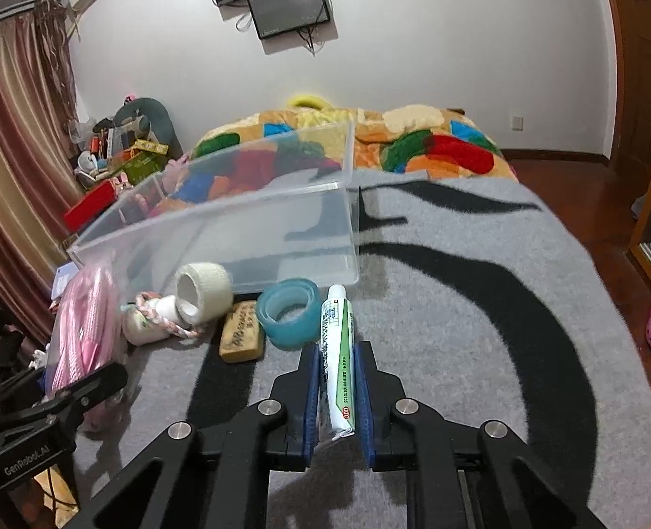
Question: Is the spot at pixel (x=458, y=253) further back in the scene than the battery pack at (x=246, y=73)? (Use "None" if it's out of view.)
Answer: None

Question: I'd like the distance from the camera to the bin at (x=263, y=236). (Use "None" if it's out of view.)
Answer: 170 mm

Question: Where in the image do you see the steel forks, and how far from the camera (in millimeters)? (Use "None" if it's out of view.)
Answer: None

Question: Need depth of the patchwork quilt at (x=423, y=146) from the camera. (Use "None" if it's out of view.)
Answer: 606 mm

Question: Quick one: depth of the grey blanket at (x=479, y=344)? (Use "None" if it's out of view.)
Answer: 128 mm

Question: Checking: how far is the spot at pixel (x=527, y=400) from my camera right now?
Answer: 97 mm

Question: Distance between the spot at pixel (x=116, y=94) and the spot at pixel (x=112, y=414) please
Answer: 2241 mm

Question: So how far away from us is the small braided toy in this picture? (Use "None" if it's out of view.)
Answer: 167 mm

